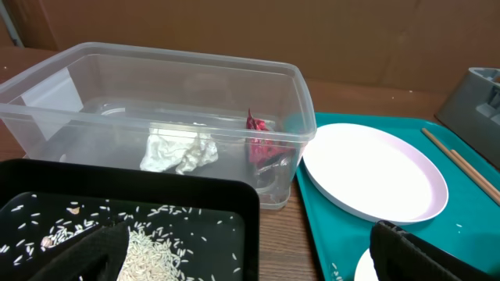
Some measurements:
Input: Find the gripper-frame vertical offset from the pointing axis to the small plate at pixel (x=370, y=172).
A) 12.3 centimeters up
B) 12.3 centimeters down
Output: B
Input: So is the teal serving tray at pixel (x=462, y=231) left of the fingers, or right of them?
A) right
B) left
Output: A
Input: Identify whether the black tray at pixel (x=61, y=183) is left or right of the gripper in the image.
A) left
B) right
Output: A
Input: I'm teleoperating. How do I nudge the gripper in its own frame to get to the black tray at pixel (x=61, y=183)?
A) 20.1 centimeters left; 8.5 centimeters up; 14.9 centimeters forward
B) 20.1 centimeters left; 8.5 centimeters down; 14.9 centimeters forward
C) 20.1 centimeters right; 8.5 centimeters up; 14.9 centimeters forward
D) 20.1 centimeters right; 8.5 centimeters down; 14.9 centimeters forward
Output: B
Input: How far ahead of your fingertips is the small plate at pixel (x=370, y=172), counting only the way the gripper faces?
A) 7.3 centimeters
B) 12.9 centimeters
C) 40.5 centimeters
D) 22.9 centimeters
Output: D
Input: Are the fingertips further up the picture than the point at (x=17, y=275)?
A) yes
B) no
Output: A
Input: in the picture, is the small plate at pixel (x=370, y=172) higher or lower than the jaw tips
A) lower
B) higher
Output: B
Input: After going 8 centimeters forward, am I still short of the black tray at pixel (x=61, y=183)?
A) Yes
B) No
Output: A
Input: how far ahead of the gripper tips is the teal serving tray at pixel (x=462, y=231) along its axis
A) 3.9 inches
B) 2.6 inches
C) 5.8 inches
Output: C
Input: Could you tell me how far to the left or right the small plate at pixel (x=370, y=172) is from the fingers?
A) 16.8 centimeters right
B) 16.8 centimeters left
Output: A
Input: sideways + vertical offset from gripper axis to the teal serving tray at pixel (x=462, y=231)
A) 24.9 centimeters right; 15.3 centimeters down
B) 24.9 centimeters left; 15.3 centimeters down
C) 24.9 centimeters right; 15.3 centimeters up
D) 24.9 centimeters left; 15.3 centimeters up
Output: A
